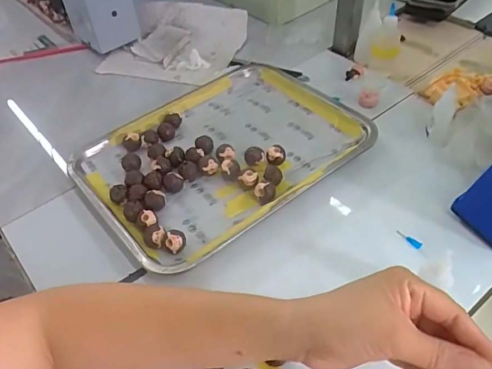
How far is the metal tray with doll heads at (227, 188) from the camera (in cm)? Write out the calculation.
Edge pixels: (110, 227), (315, 89)
Real size ≈ 32.8 cm
Apparent size = sqrt((315 - 110)^2 + (227 - 89)^2) = 247 px
Focal length ≈ 420 px
Depth = focal length * real size / apparent size = 420 * 32.8 / 247 = 55.8 cm
